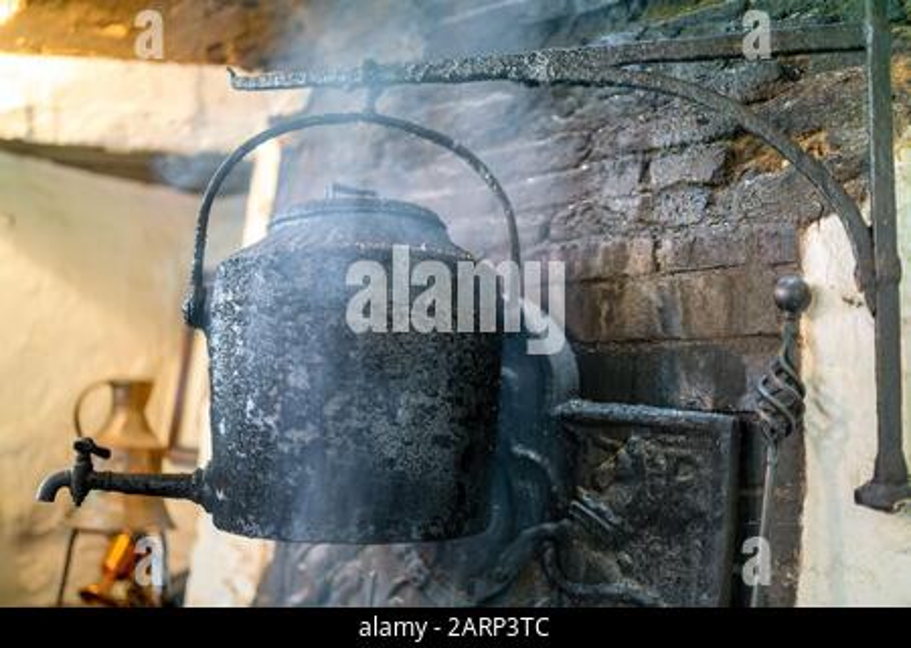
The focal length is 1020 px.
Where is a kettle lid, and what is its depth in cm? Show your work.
Position in the image: (355, 205)
Endpoints: (278, 213), (442, 221)
Span in the image = √((442 - 278)² + (221 - 213)²) = 164 px
Actual span ≈ 16.8 cm
Depth = focal length × actual span / span in the image = 1020 × 16.8 / 164 = 104.5 cm
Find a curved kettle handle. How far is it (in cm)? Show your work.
Position in the image: (326, 120)
Endpoints: (197, 221), (472, 152)
Span in the image = √((472 - 197)² + (221 - 152)²) = 284 px
Actual span ≈ 29.1 cm
Depth = focal length × actual span / span in the image = 1020 × 29.1 / 284 = 104.5 cm
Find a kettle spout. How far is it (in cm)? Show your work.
Position in the image: (120, 480)
Endpoints: (45, 478), (207, 489)
Span in the image = √((207 - 45)² + (489 - 478)²) = 162 px
Actual span ≈ 16.3 cm
Depth = focal length × actual span / span in the image = 1020 × 16.3 / 162 = 102.6 cm
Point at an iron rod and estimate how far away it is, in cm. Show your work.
Position in the image: (590, 55)
Endpoints: (237, 86), (863, 37)
Span in the image = √((863 - 237)² + (86 - 37)²) = 628 px
Actual span ≈ 62.1 cm
Depth = focal length × actual span / span in the image = 1020 × 62.1 / 628 = 100.9 cm
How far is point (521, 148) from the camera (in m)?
1.292
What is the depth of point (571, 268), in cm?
121.2
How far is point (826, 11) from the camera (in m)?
1.074
